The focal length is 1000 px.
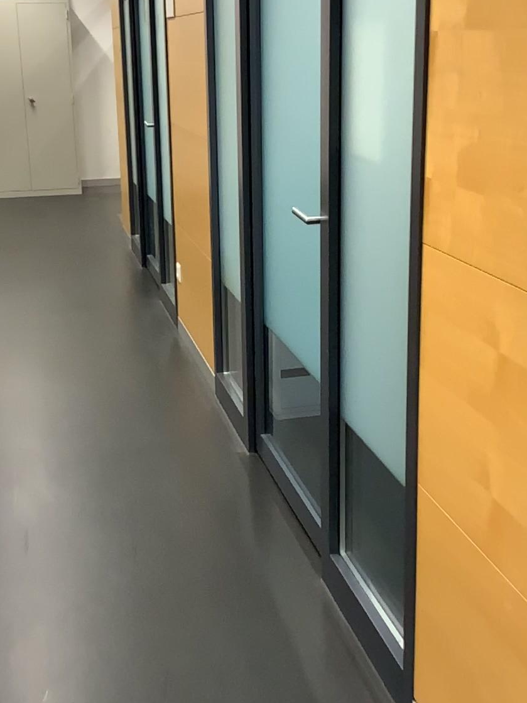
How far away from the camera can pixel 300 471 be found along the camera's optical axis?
353cm

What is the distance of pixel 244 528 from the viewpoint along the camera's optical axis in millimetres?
3142

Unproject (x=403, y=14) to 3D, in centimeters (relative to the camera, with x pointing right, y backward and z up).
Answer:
(28, -199, 68)

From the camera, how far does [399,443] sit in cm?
223

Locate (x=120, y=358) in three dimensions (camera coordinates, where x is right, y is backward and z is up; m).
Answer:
(-0.68, -4.76, -0.03)

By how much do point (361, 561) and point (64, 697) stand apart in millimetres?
963

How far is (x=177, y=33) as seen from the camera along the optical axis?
4550 mm

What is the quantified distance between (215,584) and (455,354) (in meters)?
1.27

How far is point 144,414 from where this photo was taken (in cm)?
406

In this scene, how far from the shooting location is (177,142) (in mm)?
4752

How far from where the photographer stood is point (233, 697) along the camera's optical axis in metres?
2.35

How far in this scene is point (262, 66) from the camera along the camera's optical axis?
3.18 meters

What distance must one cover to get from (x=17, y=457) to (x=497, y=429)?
93.3 inches

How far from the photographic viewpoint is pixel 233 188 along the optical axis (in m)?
3.43

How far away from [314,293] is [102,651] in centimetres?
113

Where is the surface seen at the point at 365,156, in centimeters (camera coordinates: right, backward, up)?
(23, -219, 43)
